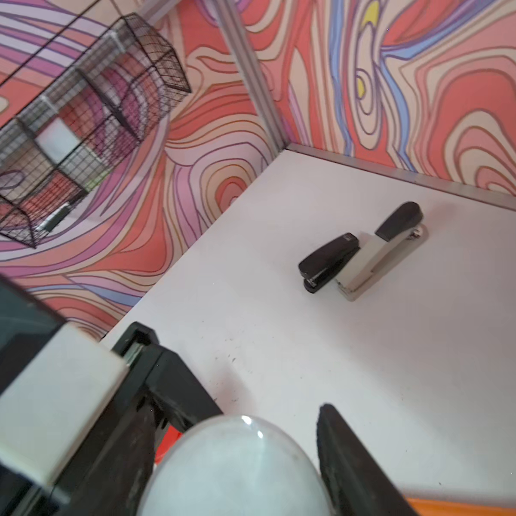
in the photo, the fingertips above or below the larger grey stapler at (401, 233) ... below
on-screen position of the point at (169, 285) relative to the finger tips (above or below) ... above
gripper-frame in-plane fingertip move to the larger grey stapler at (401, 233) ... right 22.2 cm, down 6.4 cm
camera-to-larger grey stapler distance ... 40.2 cm
